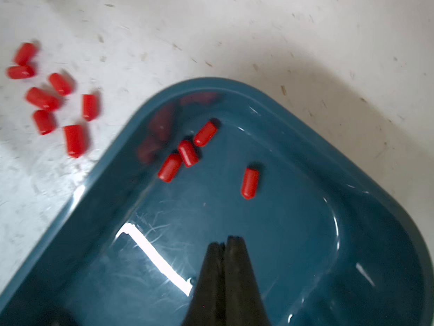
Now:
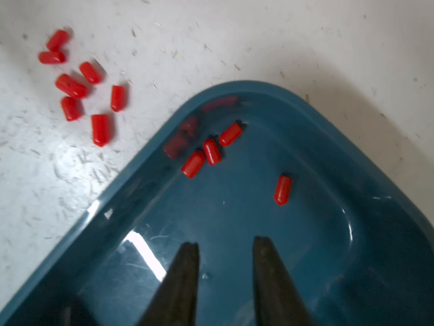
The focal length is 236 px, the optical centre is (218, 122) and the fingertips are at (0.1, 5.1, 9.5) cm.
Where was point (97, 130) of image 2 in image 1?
[71, 142]
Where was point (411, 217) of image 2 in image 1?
[389, 211]
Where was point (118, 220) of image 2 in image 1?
[97, 231]
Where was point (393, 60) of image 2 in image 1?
[371, 41]
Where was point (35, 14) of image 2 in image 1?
[2, 29]
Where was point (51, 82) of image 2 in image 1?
[22, 96]
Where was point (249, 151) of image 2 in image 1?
[225, 150]
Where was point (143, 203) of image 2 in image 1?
[122, 212]
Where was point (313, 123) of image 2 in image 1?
[275, 118]
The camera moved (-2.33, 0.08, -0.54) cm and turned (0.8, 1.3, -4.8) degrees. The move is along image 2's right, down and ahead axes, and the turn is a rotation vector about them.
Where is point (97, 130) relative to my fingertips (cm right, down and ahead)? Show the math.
In image 1: (71, 142)
Lens distortion: small
Without the rotation = (71, 142) rotated by (-0.8, -1.3, 4.8) degrees = (62, 133)
Parallax in x = 62 - 97 = -35 px
Pixels from centre = 62 - 218 = -156 px
Depth = (focal length · move right - pixels from centre · move ahead) / parallax = (236 · (-2.33) - (-156) · (-0.54)) / (-35) = (-549.88 - 84.24) / (-35) = -634.12 / (-35) = 18.1 cm
Right of the camera = (x - centre x) · depth / focal length = (97 - 218) · 18.1 / 236 = -9.3 cm
Down from the camera = (y - centre y) · depth / focal length = (130 - 122) · 18.1 / 236 = 0.6 cm
From the fingertips = (right, down, depth) - fingertips = (-9.3, 0.6, 18.1) - (0.1, 5.1, 9.5) = (-9.4, -4.5, 8.6) cm
Is that point where the fingertips would close? no
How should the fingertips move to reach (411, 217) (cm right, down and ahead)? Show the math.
In image 1: (389, 211)
Lens distortion: small
Without the rotation = (389, 211) rotated by (-0.8, -1.3, 4.8) degrees = (374, 227)
Parallax in x = 374 - 411 = -37 px
Pixels from centre = 374 - 218 = 156 px
Depth = (focal length · move right - pixels from centre · move ahead) / parallax = (236 · (-2.33) - 156 · (-0.54)) / (-37) = (-549.88 - (-84.24)) / (-37) = -465.64 / (-37) = 12.6 cm
Right of the camera ≈ 10.3 cm
Down from the camera ≈ 4.8 cm
From the fingertips = (right, down, depth) - fingertips = (10.3, 4.8, 12.6) - (0.1, 5.1, 9.5) = (10.2, -0.3, 3.1) cm
Is that point where the fingertips would close? no
